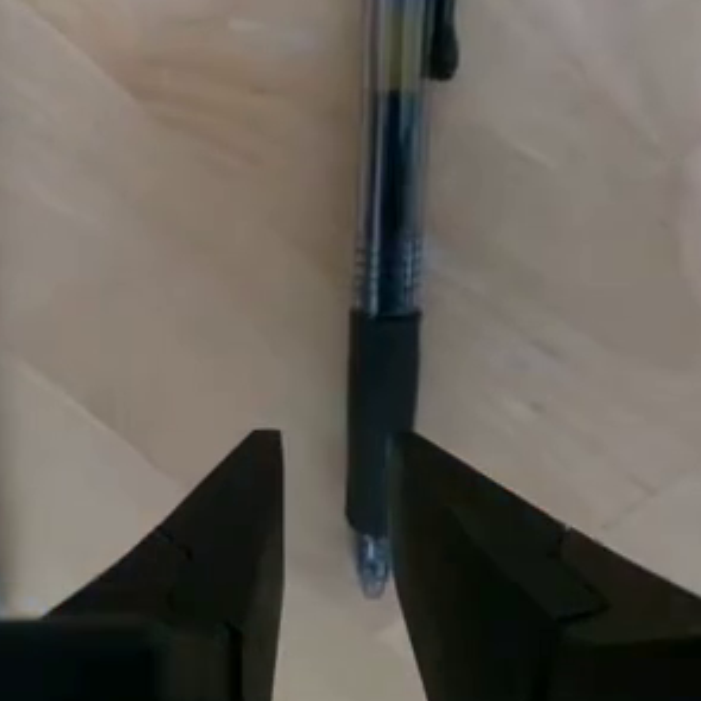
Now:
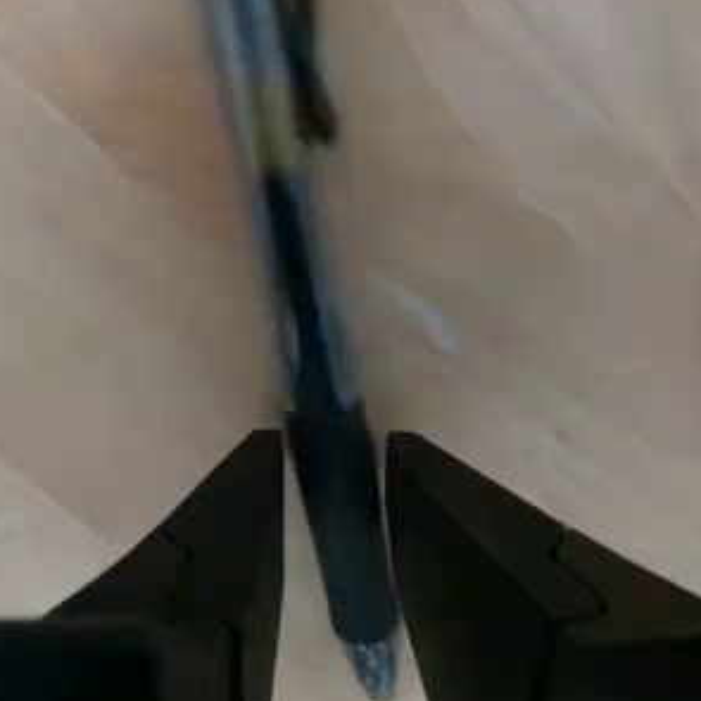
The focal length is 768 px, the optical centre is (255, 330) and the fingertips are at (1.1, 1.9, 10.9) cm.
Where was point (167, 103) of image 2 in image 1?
[192, 59]
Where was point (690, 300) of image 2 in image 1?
[655, 224]
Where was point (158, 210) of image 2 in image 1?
[185, 152]
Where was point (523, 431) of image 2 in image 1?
[516, 344]
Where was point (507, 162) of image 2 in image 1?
[486, 103]
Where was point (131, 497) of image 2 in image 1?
[176, 413]
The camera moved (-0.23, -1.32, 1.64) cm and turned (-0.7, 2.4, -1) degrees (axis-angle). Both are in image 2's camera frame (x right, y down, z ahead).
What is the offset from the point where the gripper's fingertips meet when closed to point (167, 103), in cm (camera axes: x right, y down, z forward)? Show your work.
Match in image 1: (192, 59)
Lens distortion: small
Corrected for the turn = (192, 59) rotated by (0.7, -2.4, 1) degrees = (164, 46)
Parallax in y = 46 - 103 = -57 px
Pixels from centre = 46 - 330 = -284 px
Depth = (focal length * move down - pixels from centre * move ahead) / parallax = (768 * (-1.32) - (-284) * 1.64) / (-57) = (-1013.76 - (-465.76)) / (-57) = -548 / (-57) = 9.6 cm
Right of the camera = (x - centre x) * depth / focal length = (167 - 255) * 9.6 / 768 = -1.1 cm
Down from the camera = (y - centre y) * depth / focal length = (103 - 330) * 9.6 / 768 = -2.8 cm
Offset = (right, down, depth) - fingertips = (-1.1, -2.8, 9.6) - (1.1, 1.9, 10.9) = (-2.2, -4.7, -1.3) cm
Between the fingers? no
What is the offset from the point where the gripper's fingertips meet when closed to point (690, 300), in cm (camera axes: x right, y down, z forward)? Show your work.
Match in image 1: (655, 224)
Lens distortion: small
Corrected for the turn = (655, 224) rotated by (0.7, -2.4, 1) degrees = (617, 223)
Parallax in y = 223 - 300 = -77 px
Pixels from centre = 223 - 330 = -107 px
Depth = (focal length * move down - pixels from centre * move ahead) / parallax = (768 * (-1.32) - (-107) * 1.64) / (-77) = (-1013.76 - (-175.48)) / (-77) = -838.28 / (-77) = 10.9 cm
Right of the camera = (x - centre x) * depth / focal length = (690 - 255) * 10.9 / 768 = 6.2 cm
Down from the camera = (y - centre y) * depth / focal length = (300 - 330) * 10.9 / 768 = -0.4 cm
Offset = (right, down, depth) - fingertips = (6.2, -0.4, 10.9) - (1.1, 1.9, 10.9) = (5.1, -2.3, 0.0) cm
Between the fingers? no
